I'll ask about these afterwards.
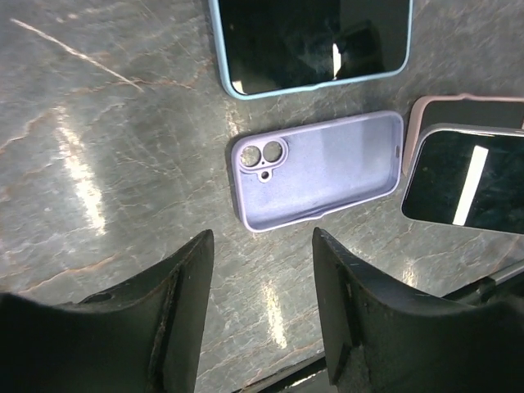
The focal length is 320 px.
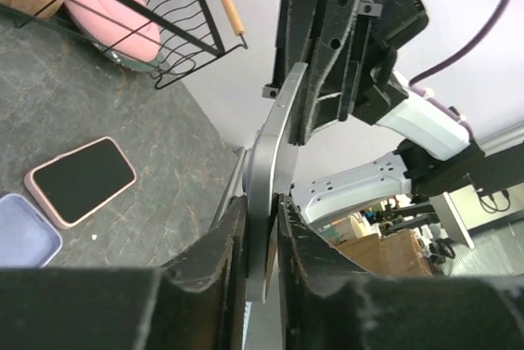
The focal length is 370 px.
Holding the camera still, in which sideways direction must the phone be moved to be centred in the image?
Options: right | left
right
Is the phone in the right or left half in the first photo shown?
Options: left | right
right
